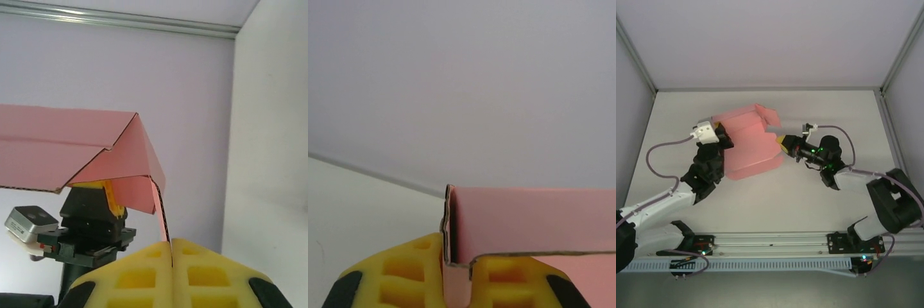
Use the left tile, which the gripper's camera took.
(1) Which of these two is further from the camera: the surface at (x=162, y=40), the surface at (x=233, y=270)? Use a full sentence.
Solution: Of the surface at (x=162, y=40) and the surface at (x=233, y=270), the camera is farther from the surface at (x=162, y=40).
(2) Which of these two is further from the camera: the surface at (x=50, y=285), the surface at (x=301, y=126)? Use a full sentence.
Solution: Of the surface at (x=50, y=285) and the surface at (x=301, y=126), the camera is farther from the surface at (x=50, y=285).
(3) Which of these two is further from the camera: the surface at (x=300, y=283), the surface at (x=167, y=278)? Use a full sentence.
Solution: Of the surface at (x=300, y=283) and the surface at (x=167, y=278), the camera is farther from the surface at (x=300, y=283).
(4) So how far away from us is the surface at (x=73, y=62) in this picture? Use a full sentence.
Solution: The camera is separated from the surface at (x=73, y=62) by 26.8 inches.
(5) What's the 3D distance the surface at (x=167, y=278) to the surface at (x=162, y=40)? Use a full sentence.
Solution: The estimated distance from the surface at (x=162, y=40) to the surface at (x=167, y=278) is 28.0 inches.
